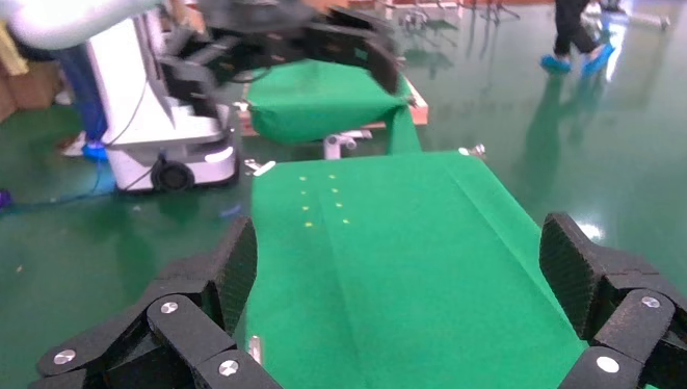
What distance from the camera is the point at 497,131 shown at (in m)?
2.382

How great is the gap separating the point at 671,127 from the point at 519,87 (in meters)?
0.898

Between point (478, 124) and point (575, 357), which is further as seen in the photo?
point (478, 124)

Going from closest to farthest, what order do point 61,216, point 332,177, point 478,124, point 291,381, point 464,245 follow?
1. point 291,381
2. point 464,245
3. point 332,177
4. point 61,216
5. point 478,124

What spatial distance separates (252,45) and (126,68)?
5.202 ft

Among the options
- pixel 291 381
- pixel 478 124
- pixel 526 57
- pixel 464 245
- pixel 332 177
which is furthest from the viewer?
pixel 526 57

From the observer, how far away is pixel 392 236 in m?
0.844

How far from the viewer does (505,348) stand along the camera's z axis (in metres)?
0.622

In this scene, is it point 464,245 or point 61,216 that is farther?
point 61,216

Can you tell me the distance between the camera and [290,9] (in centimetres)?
31.0

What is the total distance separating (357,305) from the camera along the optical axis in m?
0.702

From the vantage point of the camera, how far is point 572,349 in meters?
0.612

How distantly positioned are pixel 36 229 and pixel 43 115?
1278 millimetres

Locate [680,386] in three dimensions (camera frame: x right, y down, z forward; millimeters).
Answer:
(73, 42, 93)

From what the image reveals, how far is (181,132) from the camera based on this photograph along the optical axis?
72.79 inches

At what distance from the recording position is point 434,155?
1.099 metres

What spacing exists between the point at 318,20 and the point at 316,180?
723mm

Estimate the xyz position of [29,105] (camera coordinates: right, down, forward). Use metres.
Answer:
(-1.850, -0.524, 2.784)

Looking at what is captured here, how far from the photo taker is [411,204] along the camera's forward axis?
3.054 feet

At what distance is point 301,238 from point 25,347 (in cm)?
98.7

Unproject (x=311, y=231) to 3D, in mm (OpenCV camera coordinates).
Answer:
(-59, 70, 863)

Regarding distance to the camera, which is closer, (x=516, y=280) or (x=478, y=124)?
(x=516, y=280)

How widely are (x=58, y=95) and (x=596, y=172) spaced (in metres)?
3.010
